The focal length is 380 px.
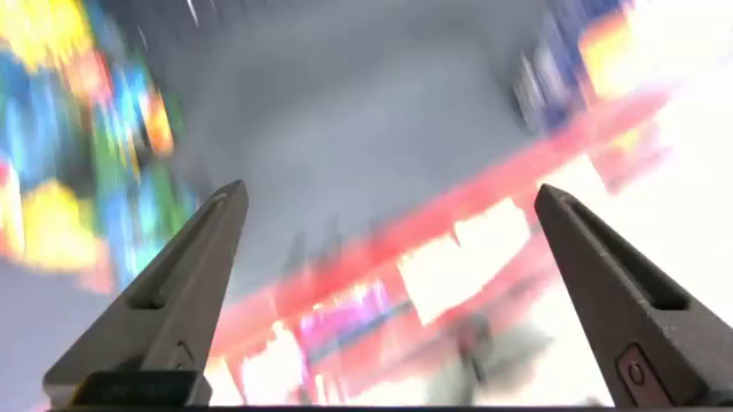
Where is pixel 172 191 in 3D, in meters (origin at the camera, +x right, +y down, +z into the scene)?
(-0.116, -0.012, 0.223)

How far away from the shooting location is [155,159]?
1.108 ft

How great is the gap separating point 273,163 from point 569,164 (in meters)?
0.248

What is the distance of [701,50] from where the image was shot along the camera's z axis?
33.6 centimetres

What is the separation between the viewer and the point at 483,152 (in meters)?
0.306

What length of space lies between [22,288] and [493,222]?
373mm

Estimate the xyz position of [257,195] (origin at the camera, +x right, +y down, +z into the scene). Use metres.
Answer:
(-0.090, -0.014, 0.309)

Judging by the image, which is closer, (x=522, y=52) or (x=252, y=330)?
(x=252, y=330)

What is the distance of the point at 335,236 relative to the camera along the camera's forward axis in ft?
0.931

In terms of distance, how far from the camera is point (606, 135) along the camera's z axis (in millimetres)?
318

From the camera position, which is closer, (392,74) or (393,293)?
(393,293)

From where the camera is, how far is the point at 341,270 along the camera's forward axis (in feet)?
0.892

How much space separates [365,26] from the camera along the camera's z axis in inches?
15.45

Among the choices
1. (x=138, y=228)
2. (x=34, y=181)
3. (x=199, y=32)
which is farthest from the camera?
(x=199, y=32)

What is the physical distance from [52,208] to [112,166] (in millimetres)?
30

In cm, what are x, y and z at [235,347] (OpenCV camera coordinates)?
(-9.3, 9.6, 26.7)

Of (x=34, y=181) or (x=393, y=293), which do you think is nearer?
(x=34, y=181)

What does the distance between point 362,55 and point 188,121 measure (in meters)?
0.180

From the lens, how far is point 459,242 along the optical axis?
29.7cm

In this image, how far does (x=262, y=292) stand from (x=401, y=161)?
149 mm

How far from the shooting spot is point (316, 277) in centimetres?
27.0

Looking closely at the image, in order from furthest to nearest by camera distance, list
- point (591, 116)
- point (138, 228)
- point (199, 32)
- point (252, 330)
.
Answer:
1. point (199, 32)
2. point (591, 116)
3. point (252, 330)
4. point (138, 228)

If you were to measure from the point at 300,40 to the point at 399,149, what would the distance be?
176mm
